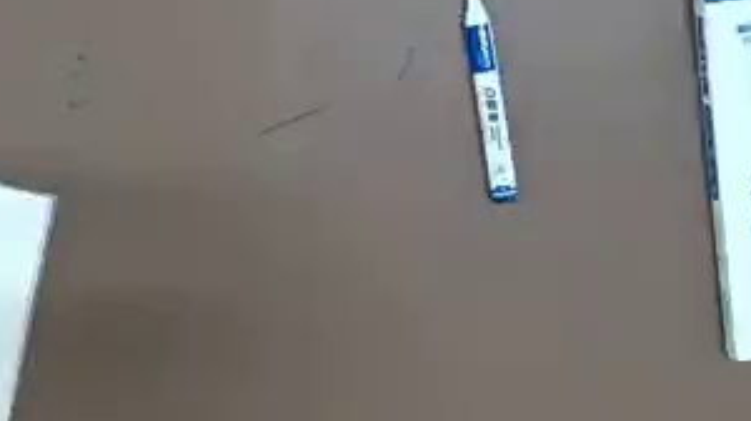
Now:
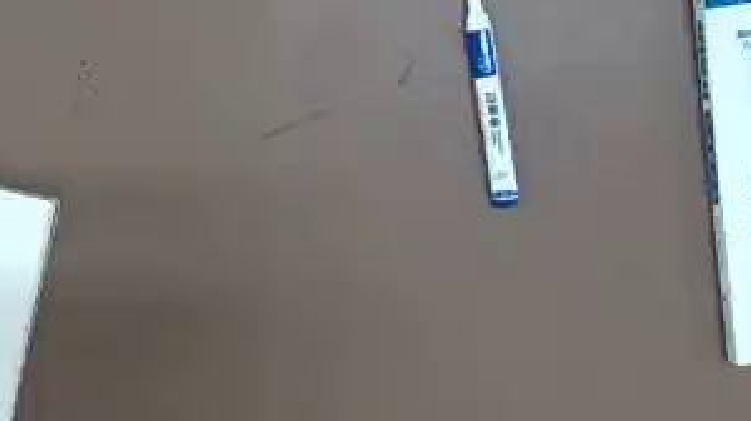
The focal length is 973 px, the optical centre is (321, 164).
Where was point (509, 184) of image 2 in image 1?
[508, 179]
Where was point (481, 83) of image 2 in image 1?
[480, 78]
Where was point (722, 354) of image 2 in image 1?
[721, 351]
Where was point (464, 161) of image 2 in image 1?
[464, 157]
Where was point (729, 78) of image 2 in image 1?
[728, 74]
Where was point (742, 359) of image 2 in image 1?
[740, 355]
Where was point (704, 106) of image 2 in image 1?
[703, 101]
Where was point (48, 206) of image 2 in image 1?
[46, 203]
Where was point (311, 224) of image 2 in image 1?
[309, 220]
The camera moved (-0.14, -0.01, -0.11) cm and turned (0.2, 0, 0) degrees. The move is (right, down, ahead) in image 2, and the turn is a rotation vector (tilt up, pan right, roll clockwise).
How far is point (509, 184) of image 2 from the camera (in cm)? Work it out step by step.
In image 1: (508, 179)
Lens distortion: small
Without the rotation = (508, 179) rotated by (-0.2, 0, 0) degrees = (508, 182)
Shift in y = 182 - 184 = -2 px, too small to triangulate
Estimated depth ≈ 58.5 cm
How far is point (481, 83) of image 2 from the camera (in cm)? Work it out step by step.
In image 1: (480, 78)
Lens distortion: small
Without the rotation = (480, 78) rotated by (-0.2, 0, 0) degrees = (480, 81)
Shift in y = 81 - 83 = -2 px, too small to triangulate
Estimated depth ≈ 58.0 cm
